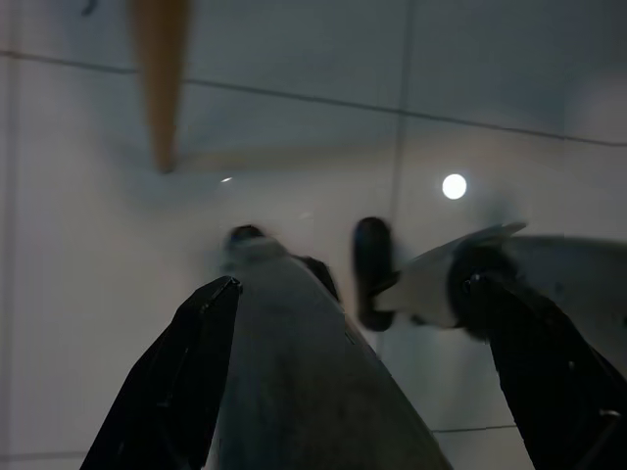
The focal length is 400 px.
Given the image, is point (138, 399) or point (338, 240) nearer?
point (138, 399)

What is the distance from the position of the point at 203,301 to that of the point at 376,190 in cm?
60.1

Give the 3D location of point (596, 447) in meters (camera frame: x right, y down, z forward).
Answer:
(0.052, 0.040, 0.075)

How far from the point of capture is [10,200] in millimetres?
550

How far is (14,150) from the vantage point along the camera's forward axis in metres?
0.548

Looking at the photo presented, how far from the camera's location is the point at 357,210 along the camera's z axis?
0.666 meters

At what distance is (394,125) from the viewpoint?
2.225ft

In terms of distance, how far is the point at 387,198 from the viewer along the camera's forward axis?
680 mm

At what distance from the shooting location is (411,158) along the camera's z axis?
2.266ft

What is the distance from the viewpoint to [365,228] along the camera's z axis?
630mm

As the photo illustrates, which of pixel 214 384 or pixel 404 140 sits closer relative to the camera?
pixel 214 384

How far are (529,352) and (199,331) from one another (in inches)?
2.84

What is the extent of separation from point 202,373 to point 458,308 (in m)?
0.329

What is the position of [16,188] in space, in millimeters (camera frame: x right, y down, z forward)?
(-417, -63, 551)

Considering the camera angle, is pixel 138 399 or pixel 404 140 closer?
pixel 138 399

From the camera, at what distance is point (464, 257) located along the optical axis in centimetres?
34.8

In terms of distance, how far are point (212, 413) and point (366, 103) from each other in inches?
24.99

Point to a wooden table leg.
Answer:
(162, 79)
